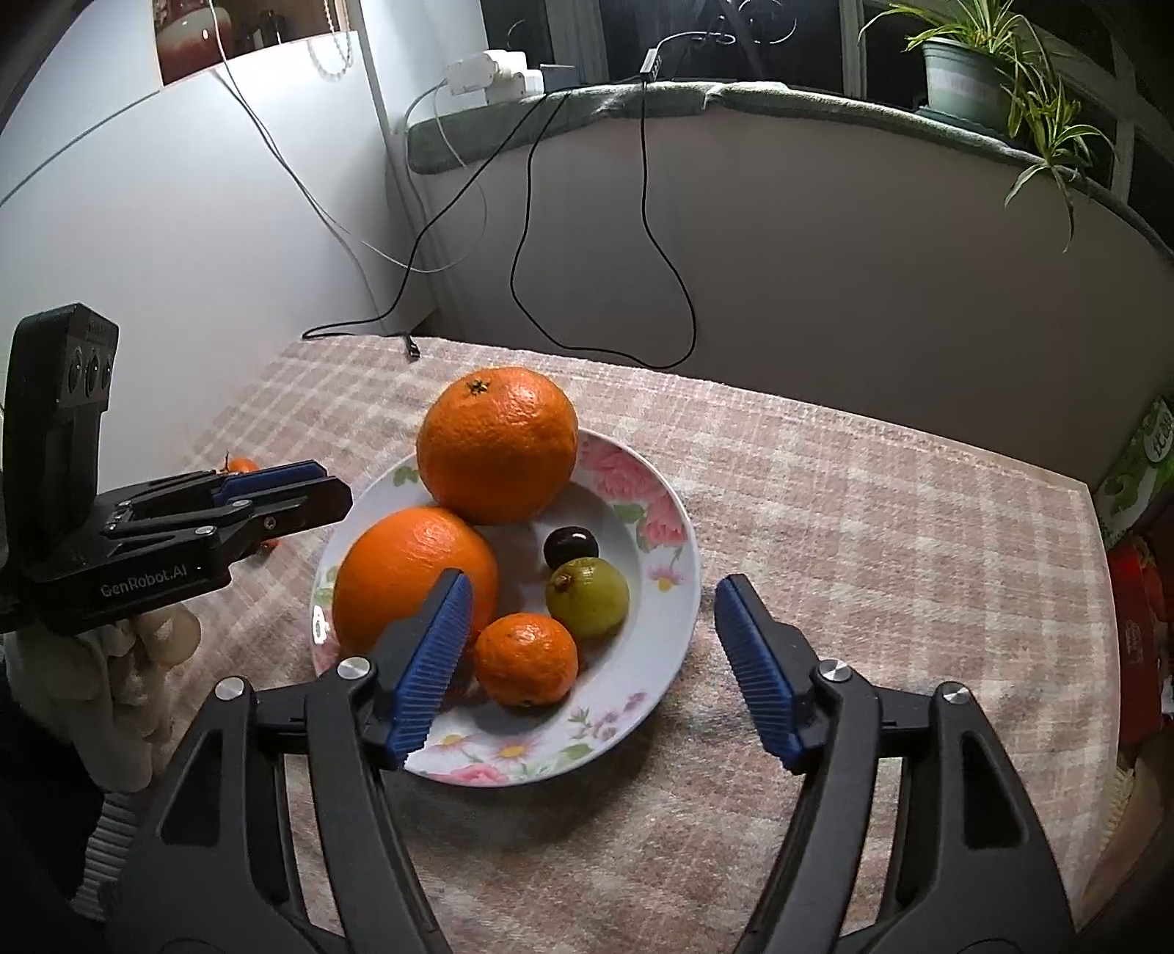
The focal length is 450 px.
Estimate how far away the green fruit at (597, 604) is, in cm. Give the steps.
Physical span ≈ 3.3 cm
Endpoints: (557, 569), (620, 624)
Span in pixels = √((620 − 557)² + (624 − 569)²) = 84 px
Distance from the camera = focal length × physical span ÷ span in pixels = 450 × 3.3 ÷ 84 = 17.7 cm
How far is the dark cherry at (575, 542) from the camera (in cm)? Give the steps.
Physical span ≈ 2.4 cm
Endpoints: (543, 553), (594, 537)
Span in pixels = √((594 − 543)² + (553 − 537)²) = 53 px
Distance from the camera = focal length × physical span ÷ span in pixels = 450 × 2.4 ÷ 53 = 20.4 cm
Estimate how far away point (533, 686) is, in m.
0.14
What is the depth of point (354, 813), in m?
0.04
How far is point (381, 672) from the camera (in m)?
0.07
